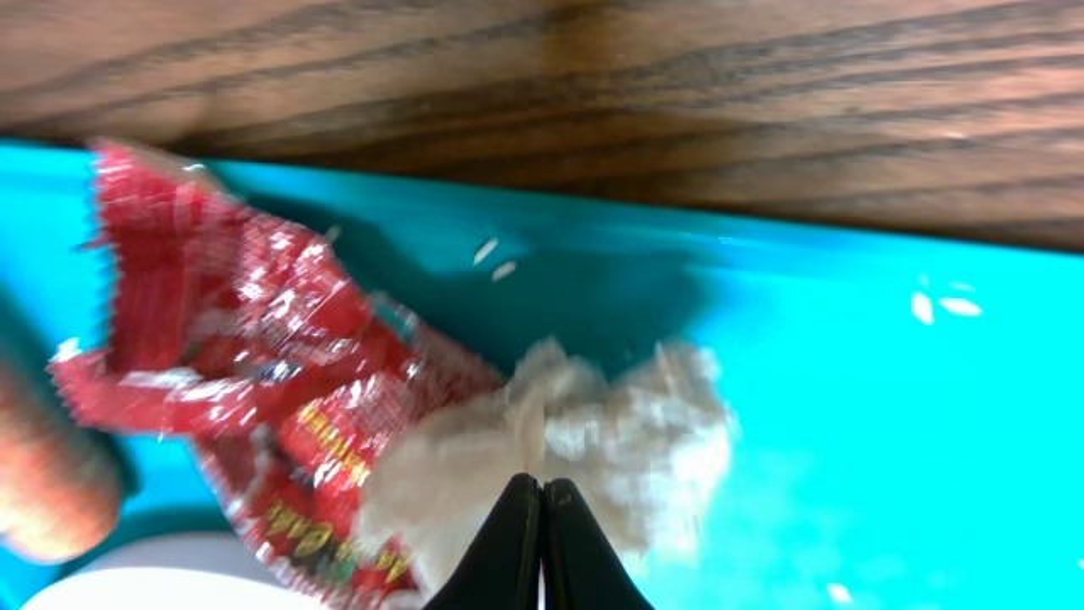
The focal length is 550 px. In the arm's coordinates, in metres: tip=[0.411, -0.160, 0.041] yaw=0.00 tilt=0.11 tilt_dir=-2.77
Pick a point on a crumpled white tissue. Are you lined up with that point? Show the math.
Crumpled white tissue: pixel (593, 443)
Where the gripper would land: (547, 442)
Gap right in the picture ≈ 0.009 m
Gap up in the picture ≈ 0.001 m
Picture right, in the arm's axes = (cos(yaw), sin(yaw)) = (cos(0.00), sin(0.00)) = (1.000, 0.000)
Picture up, in the arm's axes = (-sin(yaw), cos(yaw)) = (0.000, 1.000)
Move = gap right · picture right + gap up · picture up = 0.009 · (1.000, 0.000) + 0.001 · (0.000, 1.000) = (0.009, 0.001) m
New position = tip + move = (0.411, -0.160) + (0.009, 0.001) = (0.420, -0.159) m
Distance to move = √(0.009² + 0.001²) = 0.009 m
Lined up (within 0.02 m)? 0.009 < 0.02, so yes
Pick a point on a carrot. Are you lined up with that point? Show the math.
Carrot: pixel (51, 475)
Where the gripper would land: (547, 442)
Gap right in the picture ≈ -0.133 m
Gap up in the picture ≈ -0.034 m
Picture right, in the arm's axes = (cos(yaw), sin(yaw)) = (cos(0.00), sin(0.00)) = (1.000, 0.000)
Picture up, in the arm's axes = (-sin(yaw), cos(yaw)) = (0.000, 1.000)
Move = gap right · picture right + gap up · picture up = -0.133 · (1.000, 0.000) + (-0.034) · (0.000, 1.000) = (-0.133, -0.034) m
New position = tip + move = (0.411, -0.160) + (-0.133, -0.034) = (0.278, -0.194) m
Distance to move = √((-0.133)² + (-0.034)²) = 0.137 m
Lined up (within 0.02 m)? 0.137 ≥ 0.02, so no
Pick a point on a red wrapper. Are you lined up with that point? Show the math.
Red wrapper: pixel (256, 373)
Where the gripper would land: (547, 442)
Gap right in the picture ≈ -0.064 m
Gap up in the picture ≈ 0.006 m
Picture right, in the arm's axes = (cos(yaw), sin(yaw)) = (cos(0.00), sin(0.00)) = (1.000, 0.000)
Picture up, in the arm's axes = (-sin(yaw), cos(yaw)) = (0.000, 1.000)
Move = gap right · picture right + gap up · picture up = -0.064 · (1.000, 0.000) + 0.006 · (0.000, 1.000) = (-0.064, 0.006) m
New position = tip + move = (0.411, -0.160) + (-0.064, 0.006) = (0.347, -0.154) m
Distance to move = √((-0.064)² + 0.006²) = 0.064 m
Lined up (within 0.02 m)? 0.064 ≥ 0.02, so no
